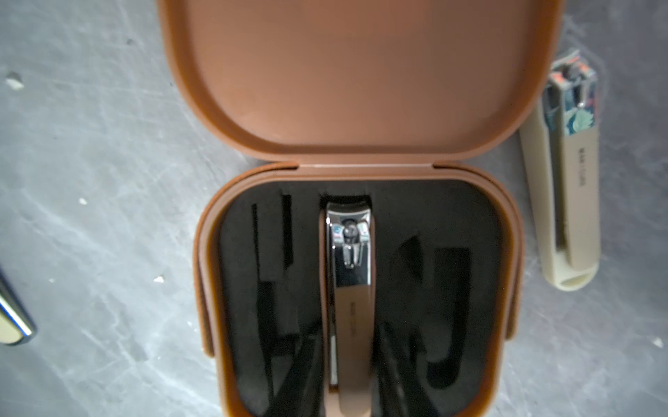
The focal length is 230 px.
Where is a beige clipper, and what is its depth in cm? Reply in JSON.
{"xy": [567, 180], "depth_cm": 7.5}
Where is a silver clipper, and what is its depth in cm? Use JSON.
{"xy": [348, 253], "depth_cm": 6.7}
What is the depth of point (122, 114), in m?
0.072
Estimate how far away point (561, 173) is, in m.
0.076
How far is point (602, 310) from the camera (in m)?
0.102
